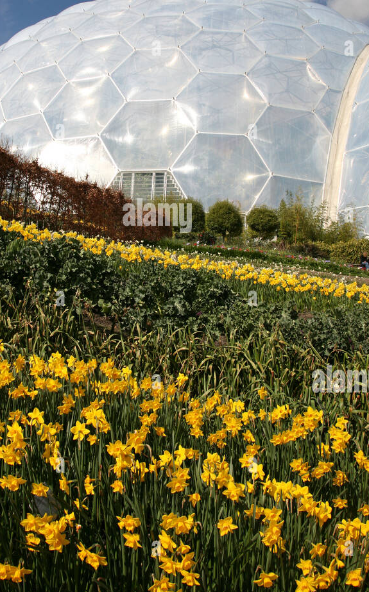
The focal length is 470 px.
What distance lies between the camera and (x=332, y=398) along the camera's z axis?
10.6 feet

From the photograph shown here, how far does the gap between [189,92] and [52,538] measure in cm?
2329

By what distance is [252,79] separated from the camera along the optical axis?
22.7m

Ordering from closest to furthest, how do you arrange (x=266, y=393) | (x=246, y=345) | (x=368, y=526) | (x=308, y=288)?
(x=368, y=526) < (x=266, y=393) < (x=246, y=345) < (x=308, y=288)

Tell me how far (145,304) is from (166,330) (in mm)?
485

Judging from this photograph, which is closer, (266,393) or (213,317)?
(266,393)

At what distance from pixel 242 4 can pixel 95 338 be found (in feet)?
89.2

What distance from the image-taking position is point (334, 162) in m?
24.2

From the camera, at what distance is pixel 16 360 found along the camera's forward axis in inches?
99.2

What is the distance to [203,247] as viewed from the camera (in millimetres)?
15527

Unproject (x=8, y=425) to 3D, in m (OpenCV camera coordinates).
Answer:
(-0.76, 0.55, 2.04)

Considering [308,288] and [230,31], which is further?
[230,31]

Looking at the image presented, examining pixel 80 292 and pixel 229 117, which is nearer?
pixel 80 292

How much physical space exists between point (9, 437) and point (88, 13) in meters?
29.6

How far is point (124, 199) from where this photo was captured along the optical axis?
55.5 ft

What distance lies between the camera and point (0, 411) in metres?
2.32

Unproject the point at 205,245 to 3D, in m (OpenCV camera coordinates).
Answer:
(0.72, -1.78, 16.43)

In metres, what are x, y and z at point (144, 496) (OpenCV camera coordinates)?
(-0.14, 0.69, 1.72)

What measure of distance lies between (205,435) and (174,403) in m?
0.28

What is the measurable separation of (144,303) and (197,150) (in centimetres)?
1872

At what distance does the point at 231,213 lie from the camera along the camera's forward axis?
811 inches

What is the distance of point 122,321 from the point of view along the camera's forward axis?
14.5 feet

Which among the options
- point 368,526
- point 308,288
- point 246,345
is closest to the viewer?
point 368,526
